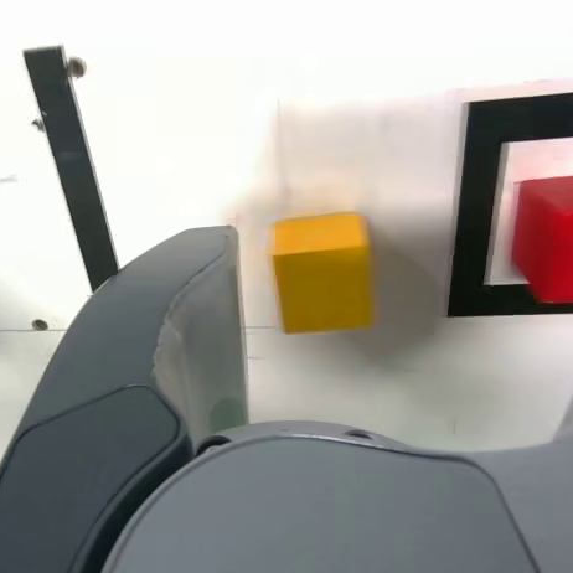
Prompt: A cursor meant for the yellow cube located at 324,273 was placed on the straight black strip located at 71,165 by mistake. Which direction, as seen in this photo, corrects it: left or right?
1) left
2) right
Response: 2

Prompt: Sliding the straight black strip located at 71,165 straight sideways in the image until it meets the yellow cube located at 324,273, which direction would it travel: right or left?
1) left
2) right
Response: 2

